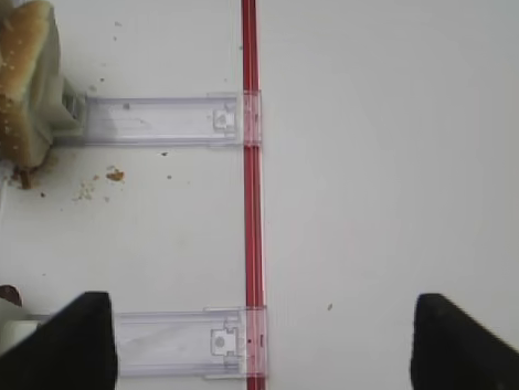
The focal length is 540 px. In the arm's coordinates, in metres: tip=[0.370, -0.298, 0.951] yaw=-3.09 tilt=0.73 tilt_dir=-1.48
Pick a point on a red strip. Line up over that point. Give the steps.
Red strip: pixel (250, 158)
Going straight down, the gripper lands at: (273, 366)
Gap right in the image ~ -0.014 m
Gap up in the image ~ 0.128 m
Image right, in the arm's axes = (cos(yaw), sin(yaw)) = (cos(-3.09), sin(-3.09)) = (-0.999, -0.052)
Image up, in the arm's axes = (-sin(yaw), cos(yaw)) = (0.052, -0.999)
Move = gap right * image right + gap up * image up = -0.014 * (-0.999, -0.052) + 0.128 * (0.052, -0.999) = (0.021, -0.127) m
Goal = tip + move = (0.370, -0.298) + (0.021, -0.127) = (0.391, -0.425) m
Distance to move = sqrt(0.021**2 + (-0.127)**2) = 0.129 m
Lined up before the move (within 0.02 m)? 0.129 >= 0.02, so no
